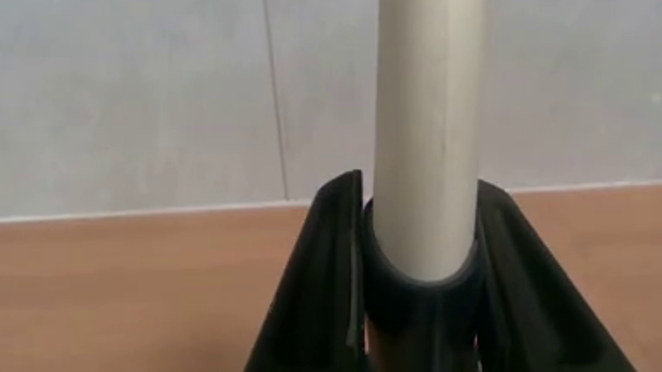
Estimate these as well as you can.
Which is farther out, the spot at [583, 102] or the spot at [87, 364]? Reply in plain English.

The spot at [583, 102] is further.

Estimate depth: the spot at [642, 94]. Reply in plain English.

Roughly 63.7 cm.

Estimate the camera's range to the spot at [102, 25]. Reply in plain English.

The depth is 57.0 cm.

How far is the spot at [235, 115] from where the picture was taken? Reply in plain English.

The depth is 62.9 cm.

